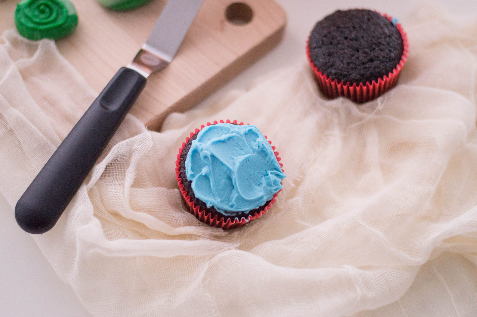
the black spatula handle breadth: 2.3 centimeters
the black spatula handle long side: 11.9 centimeters
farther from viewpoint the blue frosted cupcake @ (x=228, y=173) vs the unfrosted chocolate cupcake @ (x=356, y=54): the unfrosted chocolate cupcake
